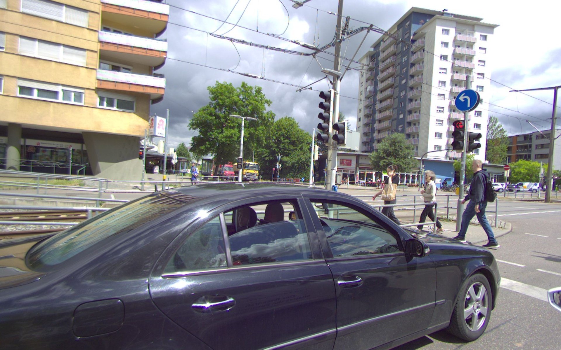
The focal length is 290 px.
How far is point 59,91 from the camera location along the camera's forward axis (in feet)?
68.3

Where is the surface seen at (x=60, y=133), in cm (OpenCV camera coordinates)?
(-1863, -356, 2418)

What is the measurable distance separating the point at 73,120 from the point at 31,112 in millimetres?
2375

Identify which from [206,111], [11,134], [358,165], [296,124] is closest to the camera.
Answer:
[11,134]

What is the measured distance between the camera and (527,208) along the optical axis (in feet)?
52.2

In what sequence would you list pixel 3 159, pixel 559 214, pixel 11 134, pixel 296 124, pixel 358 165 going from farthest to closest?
1. pixel 296 124
2. pixel 358 165
3. pixel 3 159
4. pixel 11 134
5. pixel 559 214

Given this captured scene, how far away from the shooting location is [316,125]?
24.7 feet

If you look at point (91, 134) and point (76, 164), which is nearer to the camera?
point (91, 134)

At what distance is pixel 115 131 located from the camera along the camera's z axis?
22.7 m

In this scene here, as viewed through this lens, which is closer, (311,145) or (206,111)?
(311,145)

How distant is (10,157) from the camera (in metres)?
20.3

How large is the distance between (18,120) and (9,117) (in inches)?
21.2

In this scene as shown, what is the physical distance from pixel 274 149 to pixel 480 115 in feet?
157

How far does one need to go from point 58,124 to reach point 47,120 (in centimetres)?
68

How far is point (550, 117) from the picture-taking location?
80.9 feet

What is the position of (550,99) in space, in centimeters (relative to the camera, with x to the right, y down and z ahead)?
(2297, -643, 2470)

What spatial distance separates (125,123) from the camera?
22747mm

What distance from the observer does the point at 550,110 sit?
24.7 m

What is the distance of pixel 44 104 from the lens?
802 inches

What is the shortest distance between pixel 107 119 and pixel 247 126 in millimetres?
14715

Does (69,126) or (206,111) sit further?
(206,111)

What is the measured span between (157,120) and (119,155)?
442 cm

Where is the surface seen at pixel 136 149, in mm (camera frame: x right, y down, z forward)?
(-12320, -2225, 24189)
